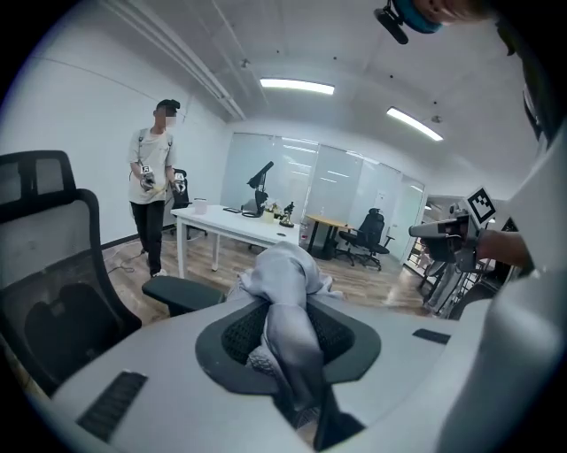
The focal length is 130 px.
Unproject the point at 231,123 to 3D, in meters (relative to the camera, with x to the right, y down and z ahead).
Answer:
(-1.417, -2.882, 2.942)

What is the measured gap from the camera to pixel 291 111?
105.14 inches

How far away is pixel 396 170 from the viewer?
102.73 inches

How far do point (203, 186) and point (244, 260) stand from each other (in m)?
2.142

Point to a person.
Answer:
(151,181)

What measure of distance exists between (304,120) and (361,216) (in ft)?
8.922

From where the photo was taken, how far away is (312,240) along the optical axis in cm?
277.7

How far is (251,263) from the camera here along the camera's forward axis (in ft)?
6.098

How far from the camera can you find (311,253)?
8.889 feet

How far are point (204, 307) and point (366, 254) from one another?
11.525 feet

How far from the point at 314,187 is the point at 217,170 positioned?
2484 mm

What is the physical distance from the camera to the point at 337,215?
3077 millimetres

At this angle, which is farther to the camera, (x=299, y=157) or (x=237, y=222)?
(x=299, y=157)

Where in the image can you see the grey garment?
[289, 323]

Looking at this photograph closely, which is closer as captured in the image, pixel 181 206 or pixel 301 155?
pixel 181 206

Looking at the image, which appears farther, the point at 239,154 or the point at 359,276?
the point at 239,154

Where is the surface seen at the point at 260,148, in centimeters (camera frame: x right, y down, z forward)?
(-59.6, -202.6, 301.0)

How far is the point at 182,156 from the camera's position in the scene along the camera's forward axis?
2.015 m

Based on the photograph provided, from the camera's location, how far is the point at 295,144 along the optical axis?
2.883m
